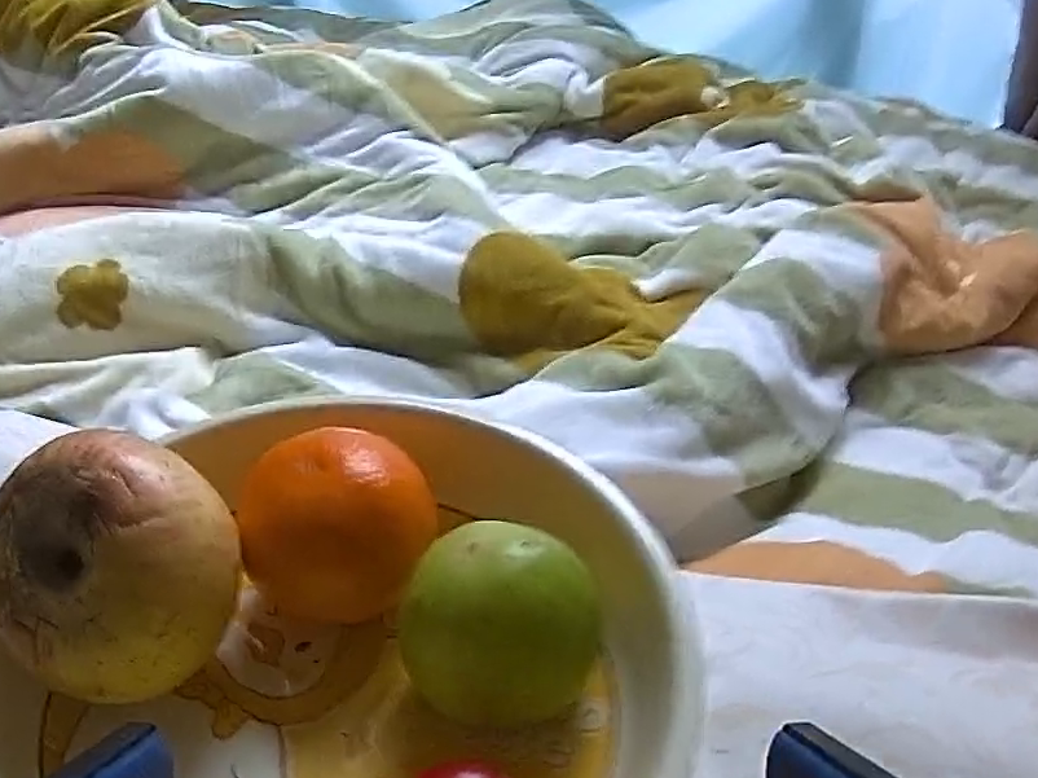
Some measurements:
Which direction, right or left, gets the green apple at (501, 619) over to the large browned apple at (105, 584)?
left

Reply with right or left: which side of the orange at (337, 524) is the cream bowl at (655, 616) on in the image?
right

Is a gripper opening of 9 centimeters too small to fit around the green apple at (501, 619)? (Y/N)
N

